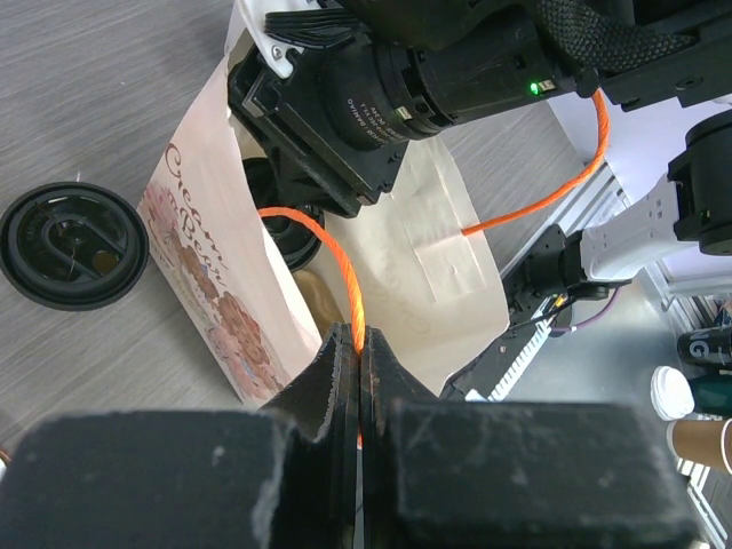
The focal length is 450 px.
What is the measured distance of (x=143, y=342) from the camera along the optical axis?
1.358 ft

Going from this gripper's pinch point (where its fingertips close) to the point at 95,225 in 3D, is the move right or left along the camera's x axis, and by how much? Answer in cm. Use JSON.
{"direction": "left", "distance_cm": 18.1}

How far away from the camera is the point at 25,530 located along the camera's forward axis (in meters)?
0.029

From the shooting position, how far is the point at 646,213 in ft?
1.320

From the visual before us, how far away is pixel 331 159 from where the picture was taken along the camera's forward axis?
0.743 feet

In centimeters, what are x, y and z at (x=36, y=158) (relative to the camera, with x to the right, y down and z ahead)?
(-29.3, -10.5, 39.3)

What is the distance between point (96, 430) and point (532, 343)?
2.246ft

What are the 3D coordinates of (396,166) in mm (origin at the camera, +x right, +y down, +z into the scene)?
(17, -64, 262)

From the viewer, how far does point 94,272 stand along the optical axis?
0.297 m

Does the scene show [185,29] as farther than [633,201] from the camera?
No

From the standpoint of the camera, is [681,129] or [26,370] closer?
[26,370]

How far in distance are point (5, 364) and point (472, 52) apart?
0.418 m

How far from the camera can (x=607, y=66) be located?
0.134 metres

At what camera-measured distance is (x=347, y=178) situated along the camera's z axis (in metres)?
0.238

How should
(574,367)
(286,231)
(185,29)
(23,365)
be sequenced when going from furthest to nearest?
(574,367) > (185,29) > (23,365) > (286,231)

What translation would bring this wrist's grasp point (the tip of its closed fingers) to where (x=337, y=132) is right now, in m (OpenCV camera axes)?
(-0.011, -0.089, 0.070)

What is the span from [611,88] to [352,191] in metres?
0.145

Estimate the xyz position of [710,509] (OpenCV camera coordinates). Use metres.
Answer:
(0.621, 0.420, 0.804)

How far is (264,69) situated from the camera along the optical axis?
0.202 metres

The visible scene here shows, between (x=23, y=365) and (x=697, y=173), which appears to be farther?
(x=23, y=365)

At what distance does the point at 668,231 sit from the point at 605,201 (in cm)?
47.2

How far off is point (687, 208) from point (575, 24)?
292mm

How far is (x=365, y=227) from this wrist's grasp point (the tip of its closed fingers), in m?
0.191

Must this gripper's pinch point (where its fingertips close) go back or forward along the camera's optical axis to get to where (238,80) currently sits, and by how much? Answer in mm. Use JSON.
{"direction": "forward", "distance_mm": 53}

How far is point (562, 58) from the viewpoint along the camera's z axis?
0.145 metres

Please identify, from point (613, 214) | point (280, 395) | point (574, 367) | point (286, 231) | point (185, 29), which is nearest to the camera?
point (280, 395)

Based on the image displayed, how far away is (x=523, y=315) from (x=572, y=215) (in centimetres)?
22.3
